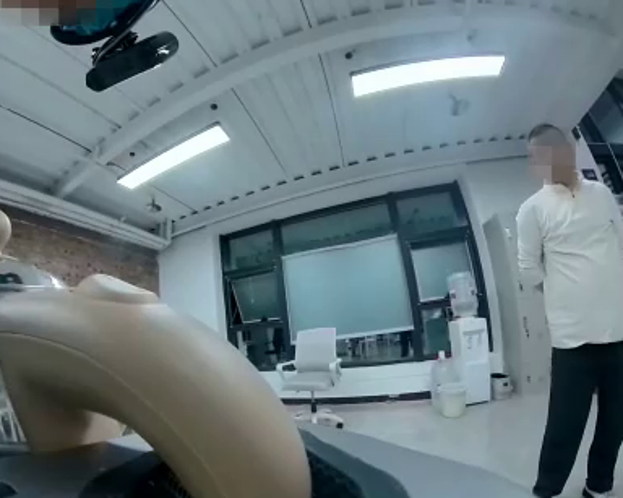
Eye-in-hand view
- What is the depth value of point (404, 184)? Measure in m. Format: JSON
- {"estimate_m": 3.33}
- What is the depth value of point (294, 321)? Measure in m. Format: JSON
- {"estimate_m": 3.23}
- What is the depth value of point (255, 193)? Measure in m. Format: JSON
- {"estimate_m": 3.44}
- What is the depth value of point (198, 159)? Measure in m. Format: JSON
- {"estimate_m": 2.51}
- What is the depth value of point (236, 258)? Measure in m. Format: JSON
- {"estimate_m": 3.74}
- What is the depth value of point (438, 172)? Measure in m. Format: JSON
- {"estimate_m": 3.17}
